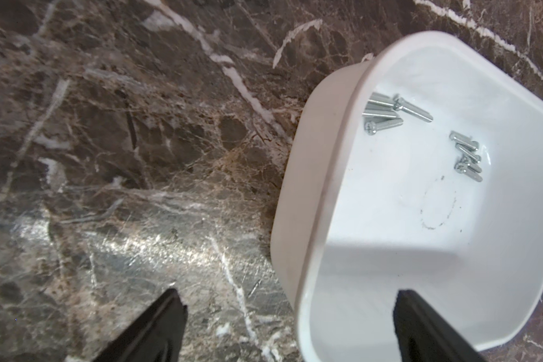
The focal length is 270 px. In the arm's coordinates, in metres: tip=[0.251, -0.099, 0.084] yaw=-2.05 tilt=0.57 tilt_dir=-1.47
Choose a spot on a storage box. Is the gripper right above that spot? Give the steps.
Storage box: at (290, 204)
Spot straight below the gripper: (234, 224)
Error right in the image: about 0.024 m
Error up in the image: about 0.017 m
Image right, in the arm's axes = (cos(yaw), sin(yaw)) = (cos(-2.05), sin(-2.05)) = (-0.461, -0.887)
Image up, in the arm's axes = (-sin(yaw), cos(yaw)) = (0.887, -0.461)
Move = error right * image right + error up * image up = 0.024 * (-0.461, -0.887) + 0.017 * (0.887, -0.461) = (0.004, -0.029) m
Goal = tip + move = (0.251, -0.099) + (0.004, -0.029) = (0.255, -0.128) m
Distance to move = sqrt(0.004^2 + (-0.029)^2) = 0.029 m
Lined up (within 0.02 m)? 0.029 >= 0.02, so no
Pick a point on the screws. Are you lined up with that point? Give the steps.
Screws: at (391, 114)
Spot straight below the gripper: (234, 224)
Error right in the image: about 0.115 m
Error up in the image: about 0.060 m
Image right, in the arm's axes = (cos(yaw), sin(yaw)) = (cos(-2.05), sin(-2.05)) = (-0.461, -0.887)
Image up, in the arm's axes = (-sin(yaw), cos(yaw)) = (0.887, -0.461)
Move = error right * image right + error up * image up = 0.115 * (-0.461, -0.887) + 0.060 * (0.887, -0.461) = (0.000, -0.130) m
Goal = tip + move = (0.251, -0.099) + (0.000, -0.130) = (0.251, -0.229) m
Distance to move = sqrt(0.000^2 + (-0.130)^2) = 0.130 m
Lined up (within 0.02 m)? 0.130 >= 0.02, so no
